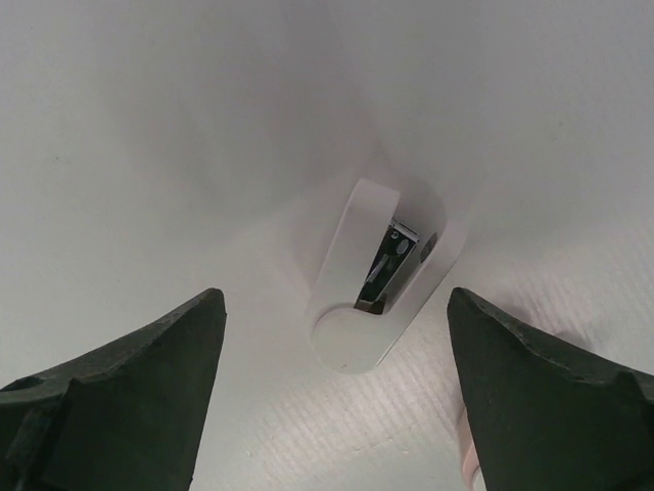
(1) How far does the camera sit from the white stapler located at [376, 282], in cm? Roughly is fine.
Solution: The white stapler located at [376, 282] sits about 15 cm away.
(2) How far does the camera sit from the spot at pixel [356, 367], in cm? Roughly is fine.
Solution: The spot at pixel [356, 367] sits about 16 cm away.
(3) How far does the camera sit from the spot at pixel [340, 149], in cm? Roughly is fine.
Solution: The spot at pixel [340, 149] sits about 16 cm away.
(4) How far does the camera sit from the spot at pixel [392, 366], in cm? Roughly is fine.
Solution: The spot at pixel [392, 366] sits about 18 cm away.
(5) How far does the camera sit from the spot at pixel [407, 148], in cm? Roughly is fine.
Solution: The spot at pixel [407, 148] sits about 16 cm away.
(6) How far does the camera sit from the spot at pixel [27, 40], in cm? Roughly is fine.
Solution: The spot at pixel [27, 40] sits about 17 cm away.
